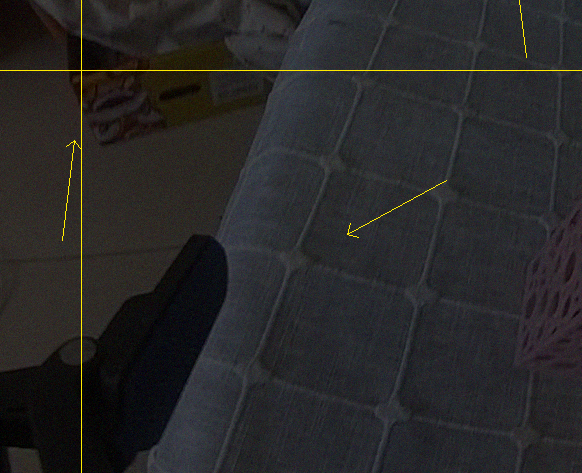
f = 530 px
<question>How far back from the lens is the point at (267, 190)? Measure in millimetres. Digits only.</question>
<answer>319</answer>
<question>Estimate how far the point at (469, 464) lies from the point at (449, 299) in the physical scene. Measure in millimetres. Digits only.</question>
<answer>95</answer>
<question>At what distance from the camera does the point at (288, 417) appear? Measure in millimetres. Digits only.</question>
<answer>257</answer>
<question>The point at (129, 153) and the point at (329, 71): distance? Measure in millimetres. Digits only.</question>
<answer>430</answer>
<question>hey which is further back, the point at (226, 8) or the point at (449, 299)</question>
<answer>point at (226, 8)</answer>
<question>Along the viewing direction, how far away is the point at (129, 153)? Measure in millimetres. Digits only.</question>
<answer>703</answer>
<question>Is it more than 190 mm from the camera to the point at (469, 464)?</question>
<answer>Yes</answer>
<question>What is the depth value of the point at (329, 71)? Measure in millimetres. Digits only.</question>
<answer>355</answer>
